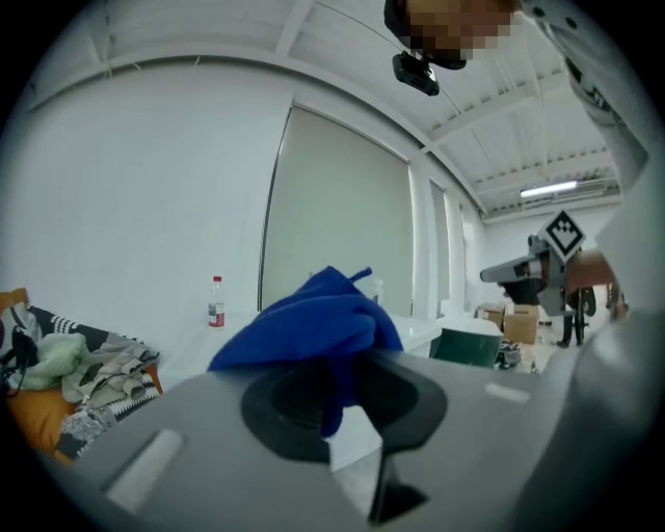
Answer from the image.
What's farther from the viewpoint: point (225, 315) or point (414, 249)?
(A) point (225, 315) (B) point (414, 249)
(B) point (414, 249)
What's farther from the viewpoint: point (304, 128) or point (374, 180)?
(A) point (304, 128) (B) point (374, 180)
(B) point (374, 180)
What's farther from the viewpoint: point (459, 265) or point (336, 189)?
(A) point (459, 265) (B) point (336, 189)
(A) point (459, 265)
how far point (225, 315) from point (374, 180)
(A) 1599 mm (B) 2635 mm
(A) 1599 mm
How far does point (459, 265) sit from point (414, 249)?
(A) 1107 mm (B) 4042 mm (C) 7724 mm (D) 2115 mm
(A) 1107 mm
What is the Euclidean distance between point (304, 128) and point (308, 159)?
(A) 206 mm (B) 566 mm (C) 124 mm (D) 341 mm
(D) 341 mm
Point (308, 159) — depth?
(A) 242 mm (B) 1074 mm (C) 398 mm (D) 654 mm
(B) 1074 mm
